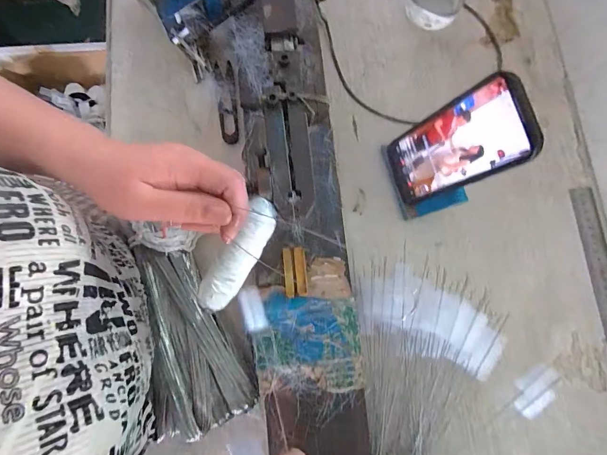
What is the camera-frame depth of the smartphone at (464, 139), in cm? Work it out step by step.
Edge pixels: (388, 167), (534, 111)
Physical size across the view ~ 15.9 cm
Size in pixels = sqrt((534 - 388)**2 + (167 - 111)**2) = 156 px
Focal length ~ 340 px
Depth = focal length * physical size / size in pixels = 340 * 15.9 / 156 = 34.7 cm
